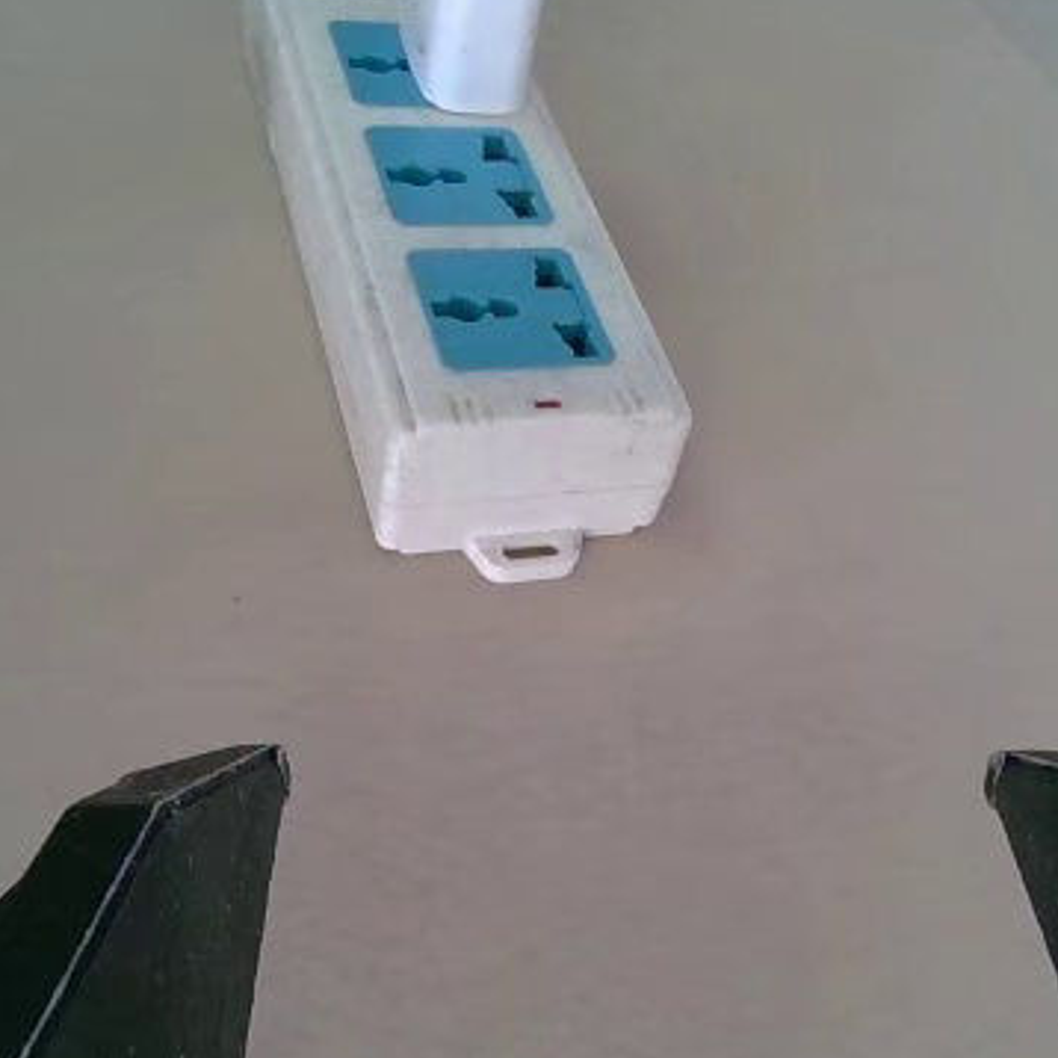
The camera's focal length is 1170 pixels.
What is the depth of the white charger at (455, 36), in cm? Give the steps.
True size ≈ 3.0 cm
Endpoints: (403, 36), (536, 36)
Size in the image = 536 - 403 = 133 px
Depth = focal length · true size / size in the image = 1170 · 3.0 / 133 = 26.4 cm
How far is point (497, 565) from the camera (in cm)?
23.6
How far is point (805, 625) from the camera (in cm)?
25.4
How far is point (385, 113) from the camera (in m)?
0.25
